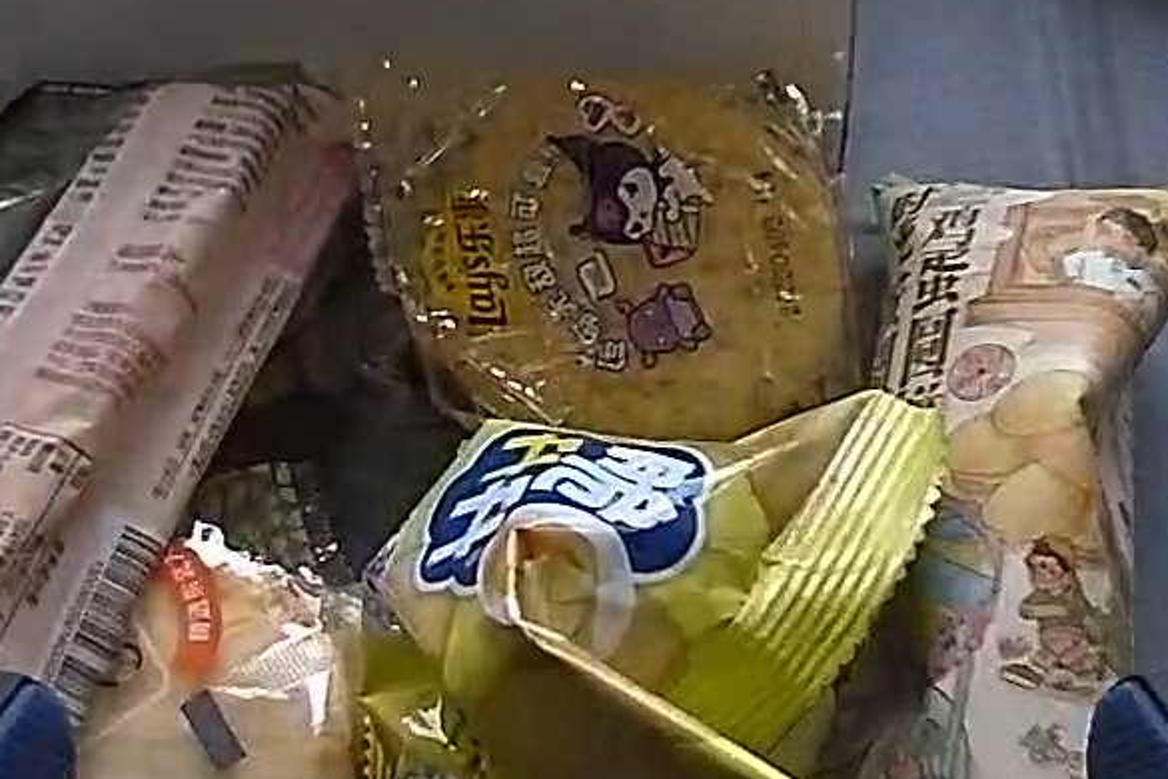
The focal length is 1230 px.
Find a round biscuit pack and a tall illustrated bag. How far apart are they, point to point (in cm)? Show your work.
Round biscuit pack: at (591, 250), depth ≈ 22.4 cm
Tall illustrated bag: at (1029, 570), depth ≈ 15.9 cm
Offset in the image plane ≈ 7.6 cm
Depth offset = 22.4 − 15.9 = 6.5 cm
Total distance = √(offset in the image plane² + depth offset²) = √(7.6² + 6.5²) = 10.0 cm
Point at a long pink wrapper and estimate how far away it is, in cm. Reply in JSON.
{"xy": [82, 428], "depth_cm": 17.8}
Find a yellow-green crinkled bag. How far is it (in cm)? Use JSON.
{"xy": [649, 608], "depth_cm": 13.6}
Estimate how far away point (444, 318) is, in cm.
21.7
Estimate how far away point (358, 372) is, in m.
0.247
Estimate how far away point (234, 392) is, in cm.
20.4
